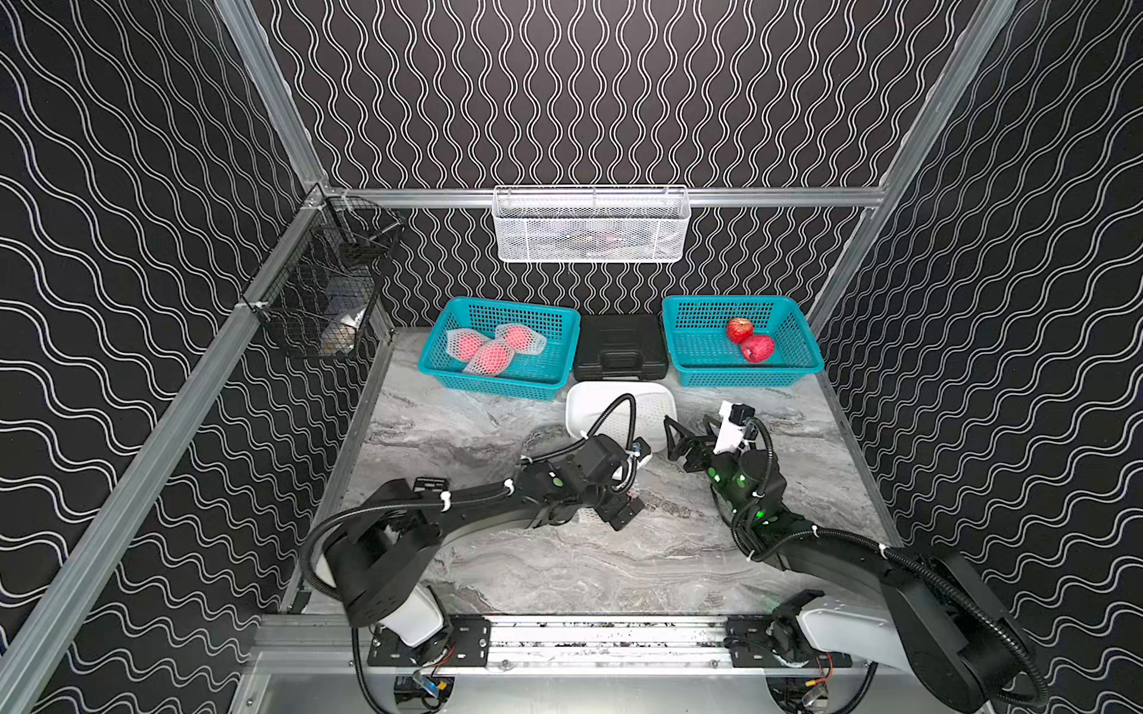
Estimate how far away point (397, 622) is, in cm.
55.6
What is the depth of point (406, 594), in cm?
46.4
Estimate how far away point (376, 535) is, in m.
0.48
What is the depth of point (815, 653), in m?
0.64
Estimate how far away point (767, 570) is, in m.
0.83
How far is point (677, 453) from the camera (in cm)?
75.8
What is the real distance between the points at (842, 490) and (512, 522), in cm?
75.3
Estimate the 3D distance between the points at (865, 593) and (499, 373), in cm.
83.3
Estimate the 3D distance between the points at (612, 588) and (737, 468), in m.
0.34
